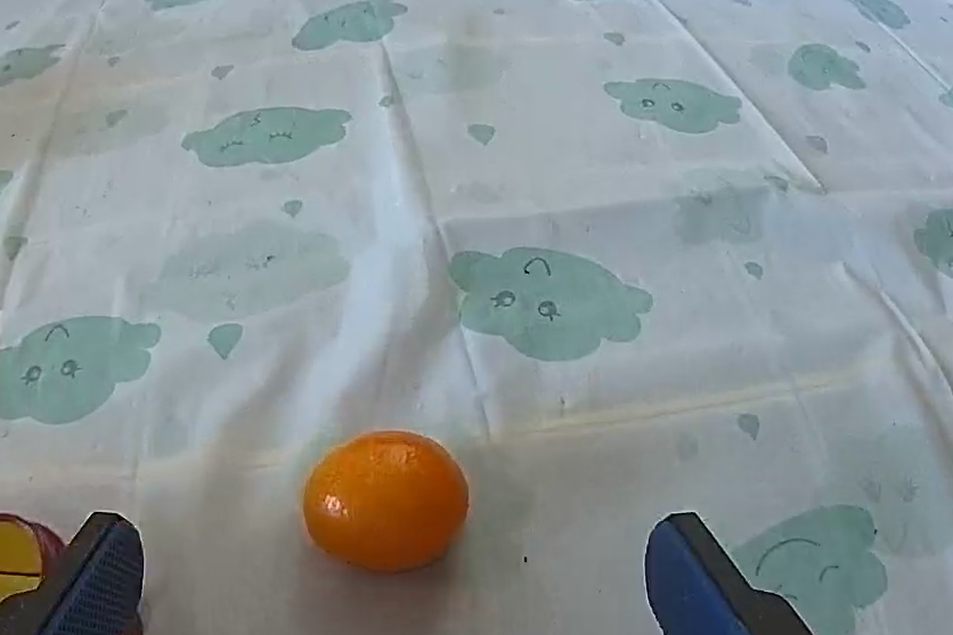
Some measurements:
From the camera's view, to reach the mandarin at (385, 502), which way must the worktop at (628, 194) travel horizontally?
left
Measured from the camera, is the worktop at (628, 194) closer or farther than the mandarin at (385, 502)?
farther
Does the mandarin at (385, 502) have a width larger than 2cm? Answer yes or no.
yes
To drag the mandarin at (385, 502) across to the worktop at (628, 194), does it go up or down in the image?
up
